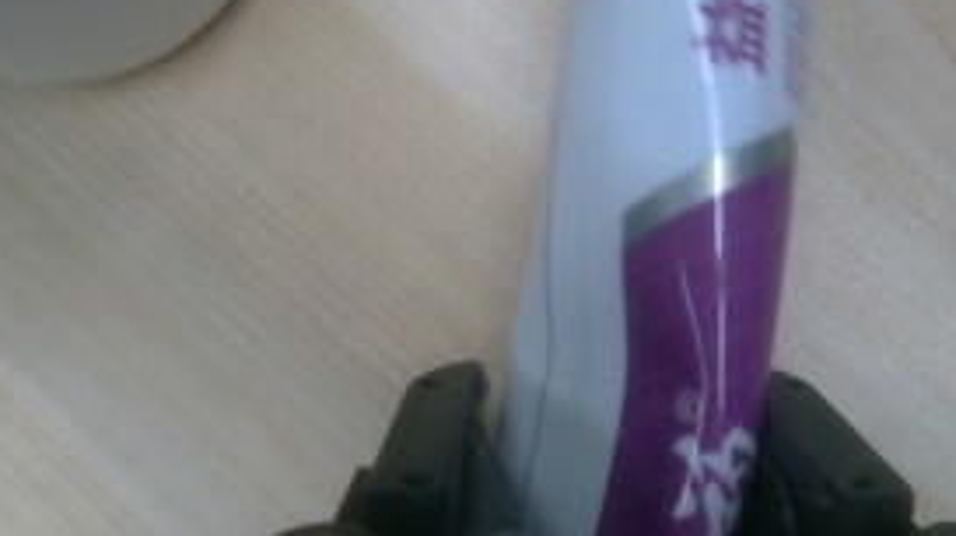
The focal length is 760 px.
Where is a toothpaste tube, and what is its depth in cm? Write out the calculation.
Position in the image: (642, 341)
Opposite edges: (511, 352), (760, 393)
Size in pixels = sqrt((760 - 511)^2 + (393 - 352)^2) = 252 px
Physical size: about 2.9 cm
Depth = focal length * physical size / size in pixels = 760 * 2.9 / 252 = 8.7 cm
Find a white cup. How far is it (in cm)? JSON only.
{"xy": [54, 15], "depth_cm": 9.5}
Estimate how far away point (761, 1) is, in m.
0.09
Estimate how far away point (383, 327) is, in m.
0.12
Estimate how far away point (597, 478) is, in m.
0.08
